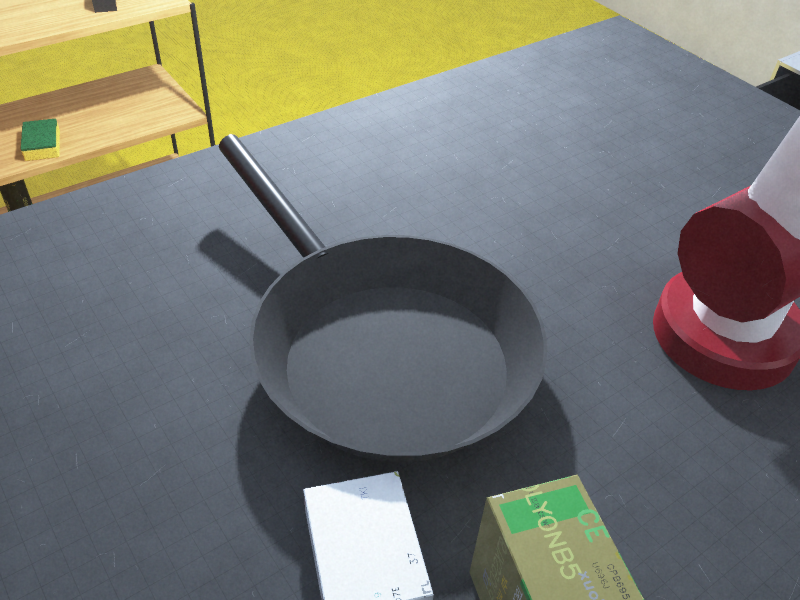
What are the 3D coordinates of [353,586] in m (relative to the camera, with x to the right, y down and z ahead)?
(-0.029, 0.182, 0.494)

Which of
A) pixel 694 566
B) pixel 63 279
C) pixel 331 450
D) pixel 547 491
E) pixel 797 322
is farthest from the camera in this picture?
pixel 63 279

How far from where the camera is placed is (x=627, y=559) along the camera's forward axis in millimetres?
547

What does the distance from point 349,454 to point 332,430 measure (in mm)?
24

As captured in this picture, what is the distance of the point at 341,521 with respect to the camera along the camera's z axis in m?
0.525

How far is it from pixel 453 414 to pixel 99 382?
0.290 meters

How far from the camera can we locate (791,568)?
1.797 feet

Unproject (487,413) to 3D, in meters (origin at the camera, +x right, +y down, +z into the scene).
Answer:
(0.070, 0.091, 0.627)

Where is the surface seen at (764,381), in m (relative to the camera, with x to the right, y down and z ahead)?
(0.304, 0.068, 0.650)

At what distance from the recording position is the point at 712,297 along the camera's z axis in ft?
2.055

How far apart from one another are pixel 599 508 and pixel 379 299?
26.6 centimetres

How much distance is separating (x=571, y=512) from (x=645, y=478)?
16.0 cm

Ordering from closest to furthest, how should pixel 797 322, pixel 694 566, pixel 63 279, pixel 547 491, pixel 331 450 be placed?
1. pixel 547 491
2. pixel 694 566
3. pixel 331 450
4. pixel 797 322
5. pixel 63 279

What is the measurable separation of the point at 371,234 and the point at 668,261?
0.297 m

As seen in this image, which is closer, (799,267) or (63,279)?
(799,267)

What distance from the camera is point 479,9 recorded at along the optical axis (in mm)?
3243

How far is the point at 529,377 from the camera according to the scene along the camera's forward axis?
2.026 ft

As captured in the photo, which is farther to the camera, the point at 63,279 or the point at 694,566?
the point at 63,279

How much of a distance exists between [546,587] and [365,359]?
0.920ft

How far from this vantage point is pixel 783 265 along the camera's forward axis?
1.837ft

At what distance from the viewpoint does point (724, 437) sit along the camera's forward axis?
2.052 feet

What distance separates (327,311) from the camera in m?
0.700

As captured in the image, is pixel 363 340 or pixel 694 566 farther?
pixel 363 340
